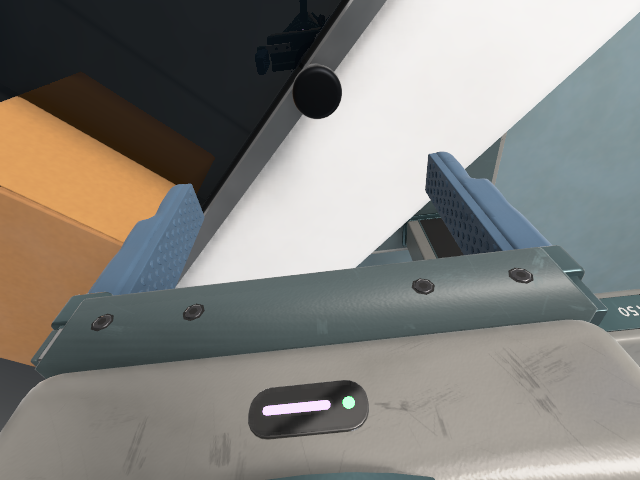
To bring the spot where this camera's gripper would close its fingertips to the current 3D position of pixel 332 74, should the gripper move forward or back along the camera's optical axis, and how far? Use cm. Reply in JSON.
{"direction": "forward", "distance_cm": 6.9}

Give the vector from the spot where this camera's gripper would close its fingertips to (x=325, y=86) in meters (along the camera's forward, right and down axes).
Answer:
(0.072, 0.008, -0.082)

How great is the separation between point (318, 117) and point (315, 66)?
0.111ft

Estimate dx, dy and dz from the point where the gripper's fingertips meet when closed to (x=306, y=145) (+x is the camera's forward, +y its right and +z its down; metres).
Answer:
(0.183, -0.010, -0.072)

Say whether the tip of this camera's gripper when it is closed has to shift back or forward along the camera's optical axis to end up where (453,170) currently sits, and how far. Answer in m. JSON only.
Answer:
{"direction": "back", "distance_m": 0.025}

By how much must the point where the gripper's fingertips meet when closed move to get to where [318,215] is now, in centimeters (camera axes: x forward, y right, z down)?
(23.6, 0.3, -0.3)

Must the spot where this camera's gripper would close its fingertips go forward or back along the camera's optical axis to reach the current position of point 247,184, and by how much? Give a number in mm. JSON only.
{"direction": "forward", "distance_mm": 180}

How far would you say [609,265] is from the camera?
1.709m

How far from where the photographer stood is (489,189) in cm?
12.2

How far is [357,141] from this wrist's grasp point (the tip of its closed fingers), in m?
0.203

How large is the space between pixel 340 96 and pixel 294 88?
3.3cm

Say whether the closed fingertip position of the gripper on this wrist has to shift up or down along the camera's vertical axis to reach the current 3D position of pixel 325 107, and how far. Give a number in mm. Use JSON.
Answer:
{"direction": "up", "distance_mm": 71}

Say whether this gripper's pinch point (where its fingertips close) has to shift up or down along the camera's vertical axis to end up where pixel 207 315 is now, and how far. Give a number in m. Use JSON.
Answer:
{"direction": "down", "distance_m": 0.042}

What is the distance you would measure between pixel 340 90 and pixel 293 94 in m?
0.034

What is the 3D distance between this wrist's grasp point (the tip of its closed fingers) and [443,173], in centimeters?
6.0

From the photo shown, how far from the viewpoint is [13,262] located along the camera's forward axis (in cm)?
26.5

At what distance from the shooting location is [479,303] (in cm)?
6.6

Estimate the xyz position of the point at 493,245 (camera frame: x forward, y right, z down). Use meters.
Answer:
(0.101, 0.052, 0.002)

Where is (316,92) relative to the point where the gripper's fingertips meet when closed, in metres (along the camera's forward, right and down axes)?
(0.074, 0.002, -0.079)

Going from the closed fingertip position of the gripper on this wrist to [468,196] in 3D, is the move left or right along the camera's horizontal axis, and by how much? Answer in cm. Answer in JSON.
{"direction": "right", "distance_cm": 5.8}
